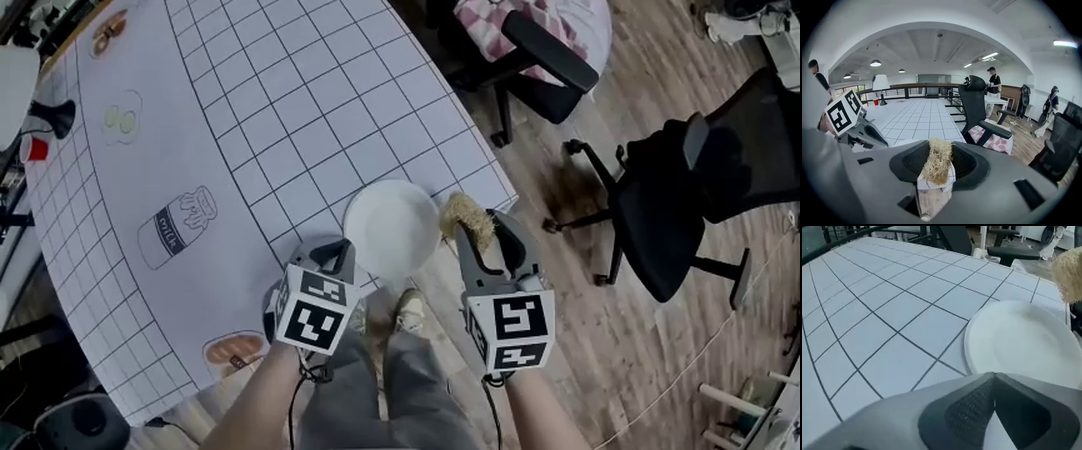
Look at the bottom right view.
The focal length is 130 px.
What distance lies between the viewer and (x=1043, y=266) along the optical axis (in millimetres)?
1769

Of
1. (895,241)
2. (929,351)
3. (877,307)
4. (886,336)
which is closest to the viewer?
(929,351)

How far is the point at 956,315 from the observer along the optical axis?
0.636ft

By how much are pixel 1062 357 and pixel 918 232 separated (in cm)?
159.4

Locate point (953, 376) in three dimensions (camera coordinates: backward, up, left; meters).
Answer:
(-0.145, -0.041, -0.010)

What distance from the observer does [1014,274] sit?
0.24 m

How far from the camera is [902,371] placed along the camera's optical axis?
0.16m

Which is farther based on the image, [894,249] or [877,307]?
[894,249]

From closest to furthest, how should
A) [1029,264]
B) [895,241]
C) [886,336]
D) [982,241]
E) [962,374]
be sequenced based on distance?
[962,374] → [886,336] → [895,241] → [982,241] → [1029,264]

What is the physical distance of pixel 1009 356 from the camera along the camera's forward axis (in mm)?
145

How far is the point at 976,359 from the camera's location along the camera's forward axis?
0.14m

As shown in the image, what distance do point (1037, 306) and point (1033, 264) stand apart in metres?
2.63

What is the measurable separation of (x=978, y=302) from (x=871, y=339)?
0.543 feet

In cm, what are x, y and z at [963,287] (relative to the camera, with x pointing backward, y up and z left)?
(-23.3, 9.2, -3.6)

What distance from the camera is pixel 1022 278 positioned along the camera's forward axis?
9.27 inches

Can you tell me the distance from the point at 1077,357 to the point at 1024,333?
0.262 ft

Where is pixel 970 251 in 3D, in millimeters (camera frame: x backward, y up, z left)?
(-850, 642, -175)

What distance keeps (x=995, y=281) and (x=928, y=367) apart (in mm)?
204

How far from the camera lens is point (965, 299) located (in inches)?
8.35

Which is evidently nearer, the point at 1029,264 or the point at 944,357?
the point at 944,357

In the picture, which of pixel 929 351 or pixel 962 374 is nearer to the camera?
pixel 962 374

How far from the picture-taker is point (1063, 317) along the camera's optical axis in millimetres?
158

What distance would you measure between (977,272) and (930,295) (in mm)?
124
